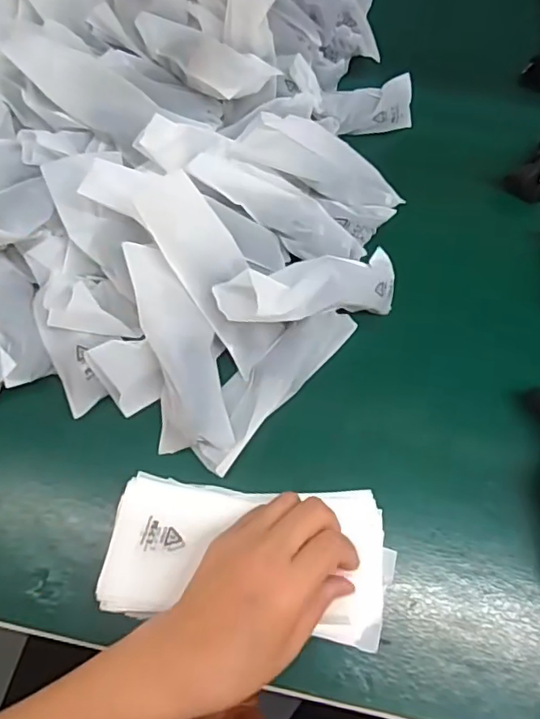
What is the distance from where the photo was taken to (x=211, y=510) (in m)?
0.40

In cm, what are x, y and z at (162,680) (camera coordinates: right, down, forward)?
(-5.7, 17.2, 32.9)

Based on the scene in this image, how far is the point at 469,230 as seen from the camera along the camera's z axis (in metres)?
0.49

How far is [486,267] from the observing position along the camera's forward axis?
18.81 inches

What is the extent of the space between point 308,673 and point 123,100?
42.0 centimetres

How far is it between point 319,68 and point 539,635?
0.48m

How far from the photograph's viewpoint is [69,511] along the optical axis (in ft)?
1.38

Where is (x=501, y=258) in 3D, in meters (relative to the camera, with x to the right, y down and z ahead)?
(0.203, -0.088, 0.478)

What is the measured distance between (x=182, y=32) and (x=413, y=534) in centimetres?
42.6

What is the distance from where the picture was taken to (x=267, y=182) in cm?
42.9

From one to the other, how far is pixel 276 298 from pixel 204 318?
0.07 metres

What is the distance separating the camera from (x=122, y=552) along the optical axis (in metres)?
0.39

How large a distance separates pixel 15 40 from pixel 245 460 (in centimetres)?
35.7

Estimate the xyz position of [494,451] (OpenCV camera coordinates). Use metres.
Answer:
(0.170, 0.068, 0.426)

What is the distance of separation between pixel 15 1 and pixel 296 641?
519 millimetres

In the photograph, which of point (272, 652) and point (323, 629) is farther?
point (323, 629)

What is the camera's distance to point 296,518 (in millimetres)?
347

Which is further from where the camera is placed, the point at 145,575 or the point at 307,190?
the point at 307,190

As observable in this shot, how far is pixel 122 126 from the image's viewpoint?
17.03 inches

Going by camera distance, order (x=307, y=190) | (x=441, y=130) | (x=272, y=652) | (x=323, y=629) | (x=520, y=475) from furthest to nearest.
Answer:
(x=441, y=130) → (x=307, y=190) → (x=520, y=475) → (x=323, y=629) → (x=272, y=652)

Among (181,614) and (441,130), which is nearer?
(181,614)

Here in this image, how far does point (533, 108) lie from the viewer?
52.5 cm

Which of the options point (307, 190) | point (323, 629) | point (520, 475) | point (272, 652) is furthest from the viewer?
point (307, 190)
